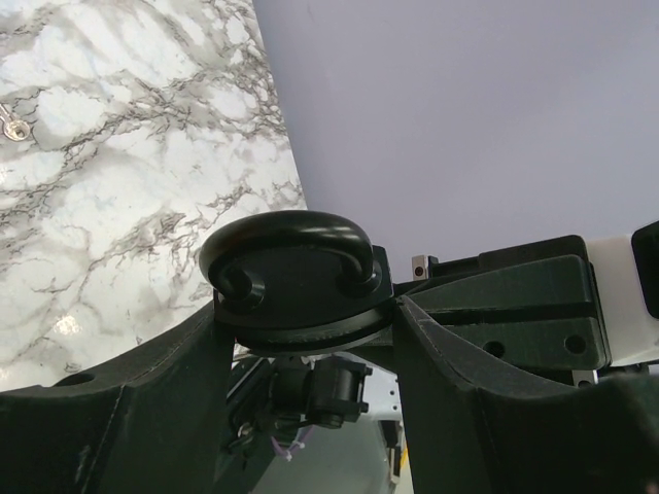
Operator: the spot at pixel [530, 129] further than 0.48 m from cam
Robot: yes
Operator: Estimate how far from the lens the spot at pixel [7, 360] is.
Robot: 0.303 m
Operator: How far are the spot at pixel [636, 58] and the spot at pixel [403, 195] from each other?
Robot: 0.373 m
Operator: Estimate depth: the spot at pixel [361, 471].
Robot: 0.846 m
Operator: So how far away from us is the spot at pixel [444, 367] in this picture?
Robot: 0.081 m
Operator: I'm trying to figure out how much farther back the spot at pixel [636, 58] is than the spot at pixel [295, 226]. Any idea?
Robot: 0.446 m
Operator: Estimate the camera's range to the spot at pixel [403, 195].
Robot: 0.722 m
